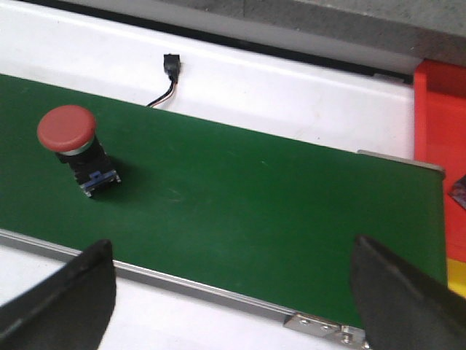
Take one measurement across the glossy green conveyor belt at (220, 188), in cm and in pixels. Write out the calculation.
Actual span ≈ 14.2 cm
Edge pixels: (200, 281), (234, 127)
Span in pixels = √((234 - 200)² + (281 - 127)²) = 158 px
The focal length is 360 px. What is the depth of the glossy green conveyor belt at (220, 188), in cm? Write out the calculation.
Distance from the camera = focal length × actual span / span in pixels = 360 × 14.2 / 158 = 32.4 cm
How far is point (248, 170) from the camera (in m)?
0.317
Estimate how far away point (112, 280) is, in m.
0.110
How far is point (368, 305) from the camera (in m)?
0.103
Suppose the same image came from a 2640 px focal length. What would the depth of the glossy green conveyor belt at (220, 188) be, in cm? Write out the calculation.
Distance from the camera = focal length × actual span / span in pixels = 2640 × 14.2 / 158 = 237.3 cm
